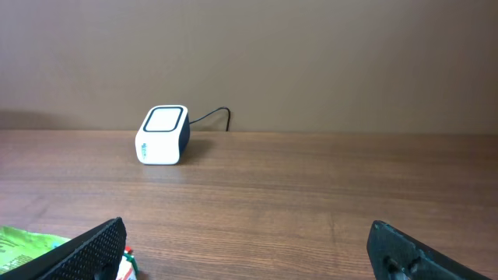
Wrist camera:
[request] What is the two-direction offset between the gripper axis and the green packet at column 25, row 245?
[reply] Translate 272 mm to the left and 174 mm down.
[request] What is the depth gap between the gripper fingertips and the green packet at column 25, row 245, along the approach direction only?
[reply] Something like 151 mm.
